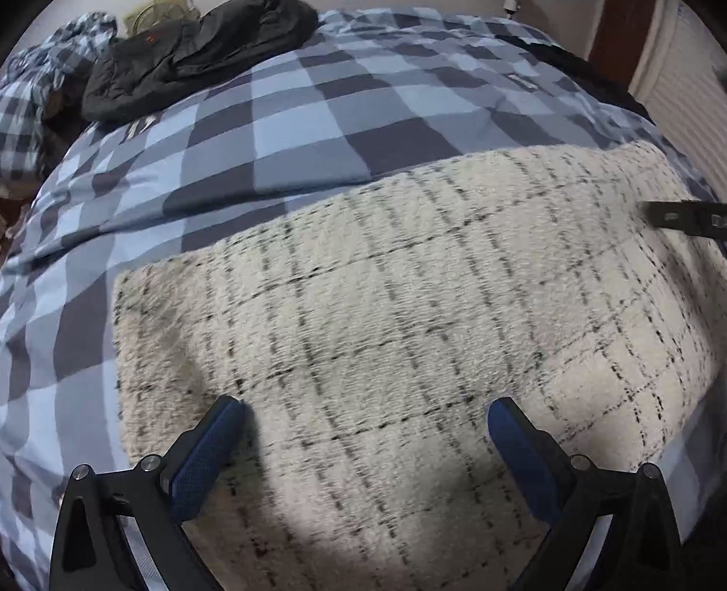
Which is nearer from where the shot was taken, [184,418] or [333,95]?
[184,418]

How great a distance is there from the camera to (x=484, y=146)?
22.5cm

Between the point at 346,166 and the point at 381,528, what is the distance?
22.2 cm

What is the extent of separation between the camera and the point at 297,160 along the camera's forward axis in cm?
21.5

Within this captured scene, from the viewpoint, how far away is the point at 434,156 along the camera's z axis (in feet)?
0.702

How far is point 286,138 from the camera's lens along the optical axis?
23.4 cm

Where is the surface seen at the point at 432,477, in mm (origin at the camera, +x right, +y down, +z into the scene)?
(26, 67, 93)

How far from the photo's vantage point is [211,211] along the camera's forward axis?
193 mm

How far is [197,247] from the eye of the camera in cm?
17.9

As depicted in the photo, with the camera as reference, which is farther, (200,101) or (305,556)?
(200,101)

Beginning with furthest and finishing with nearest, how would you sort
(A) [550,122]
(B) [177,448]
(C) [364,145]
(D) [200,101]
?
(D) [200,101]
(A) [550,122]
(C) [364,145]
(B) [177,448]

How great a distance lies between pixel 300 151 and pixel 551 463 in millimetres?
254

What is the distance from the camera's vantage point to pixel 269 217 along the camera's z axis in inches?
7.39

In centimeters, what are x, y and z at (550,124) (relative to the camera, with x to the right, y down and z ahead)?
(23.1, -21.8, 26.7)

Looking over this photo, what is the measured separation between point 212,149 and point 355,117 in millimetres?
144

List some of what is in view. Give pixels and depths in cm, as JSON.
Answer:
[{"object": "checked bed", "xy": [313, 125], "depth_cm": 24.3}]

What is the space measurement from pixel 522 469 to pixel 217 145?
0.330m

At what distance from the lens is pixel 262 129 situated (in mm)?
247
